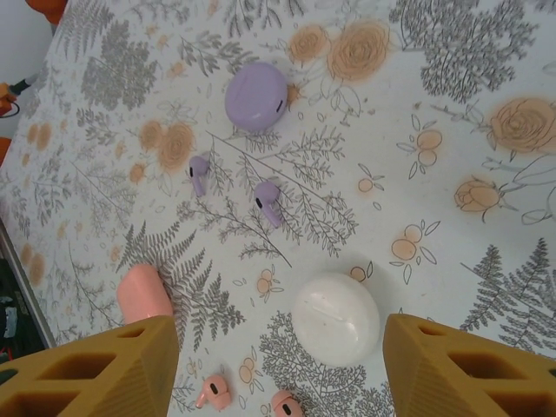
> closer one? the white case located at <334, 319> / the lilac earbuds located at <268, 201>
[1] the white case
[2] the lilac earbuds
1
> the flowered cloth located at <486, 217> vs the spot at pixel <234, 386>, which is further away
[1] the spot at pixel <234, 386>
[2] the flowered cloth located at <486, 217>
1
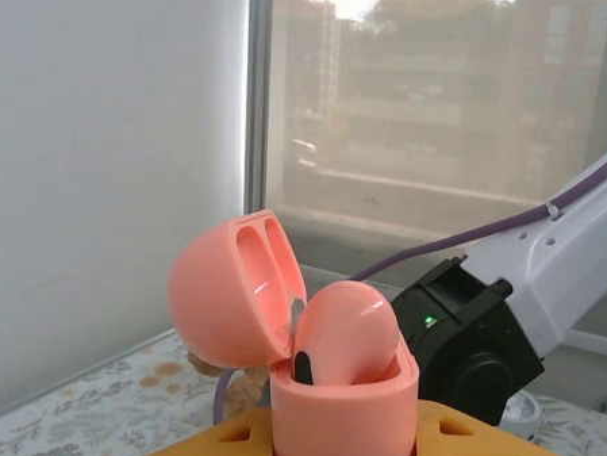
> closer one? the spot at pixel <142, 242> / the spot at pixel <486, 452>
[1] the spot at pixel <486, 452>
[2] the spot at pixel <142, 242>
1
> the spot at pixel <594, 196> vs the spot at pixel <348, 26>, which is further away
[1] the spot at pixel <594, 196>
[2] the spot at pixel <348, 26>
2
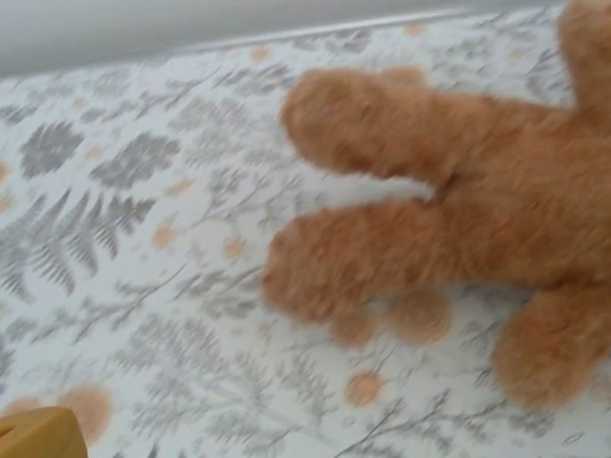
> closer one? the spot at pixel <565, 411> / the spot at pixel <167, 256>
[1] the spot at pixel <565, 411>
[2] the spot at pixel <167, 256>
1
> the brown teddy bear located at <535, 222> vs the spot at pixel <299, 357>, which is further away
[1] the brown teddy bear located at <535, 222>
[2] the spot at pixel <299, 357>
2
